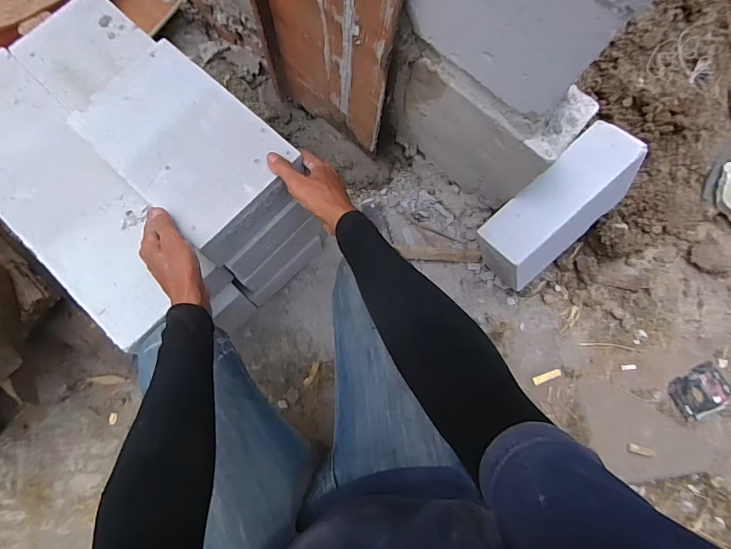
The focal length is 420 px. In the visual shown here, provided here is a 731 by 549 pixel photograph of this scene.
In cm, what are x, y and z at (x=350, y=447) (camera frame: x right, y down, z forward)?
(-2.2, 23.8, 57.5)

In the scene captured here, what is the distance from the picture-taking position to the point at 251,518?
0.510 meters

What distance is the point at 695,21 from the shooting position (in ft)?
2.910

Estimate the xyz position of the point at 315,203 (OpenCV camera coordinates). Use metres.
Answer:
(-0.063, -0.089, 0.517)

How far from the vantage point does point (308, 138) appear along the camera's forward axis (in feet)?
3.149

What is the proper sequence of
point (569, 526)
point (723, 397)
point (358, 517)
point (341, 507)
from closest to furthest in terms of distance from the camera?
point (569, 526)
point (358, 517)
point (341, 507)
point (723, 397)

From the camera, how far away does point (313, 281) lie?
0.912m

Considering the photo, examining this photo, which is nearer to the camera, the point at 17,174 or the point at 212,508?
the point at 212,508

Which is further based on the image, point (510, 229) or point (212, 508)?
point (510, 229)

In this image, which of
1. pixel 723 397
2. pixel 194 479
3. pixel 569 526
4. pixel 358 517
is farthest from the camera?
pixel 723 397

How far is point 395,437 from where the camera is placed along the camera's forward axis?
55.5 cm

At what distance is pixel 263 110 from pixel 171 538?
890 millimetres

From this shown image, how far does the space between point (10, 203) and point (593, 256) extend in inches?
41.60

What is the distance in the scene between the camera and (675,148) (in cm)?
90.3

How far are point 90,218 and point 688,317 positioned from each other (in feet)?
3.688

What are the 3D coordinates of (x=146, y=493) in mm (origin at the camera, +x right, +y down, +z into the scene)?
(-193, 193, 357)

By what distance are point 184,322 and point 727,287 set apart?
101.8cm

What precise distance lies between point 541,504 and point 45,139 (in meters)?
0.826

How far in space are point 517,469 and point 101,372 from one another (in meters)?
0.860

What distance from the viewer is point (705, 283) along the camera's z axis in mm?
885

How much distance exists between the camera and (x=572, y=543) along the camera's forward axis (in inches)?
9.78

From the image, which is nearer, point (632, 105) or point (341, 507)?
point (341, 507)

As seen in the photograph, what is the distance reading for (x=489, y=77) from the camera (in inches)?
21.79
